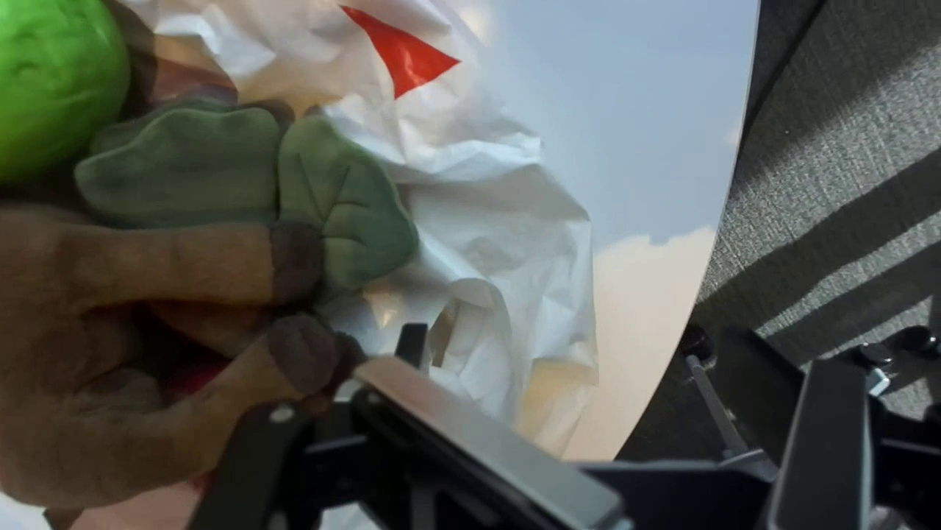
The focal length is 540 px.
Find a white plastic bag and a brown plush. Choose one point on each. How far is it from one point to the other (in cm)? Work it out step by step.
White plastic bag: pixel (367, 59), depth ≈ 18.6 cm
Brown plush: pixel (103, 442), depth ≈ 16.2 cm
Difference across the image ≈ 14.5 cm
Depth difference = 18.6 - 16.2 = 2.4 cm
Straight-line distance = √(difference across the image² + depth difference²) = √(14.5² + 2.4²) = 14.7 cm
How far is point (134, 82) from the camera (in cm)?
19.9
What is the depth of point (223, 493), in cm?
8.1
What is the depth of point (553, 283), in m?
0.201
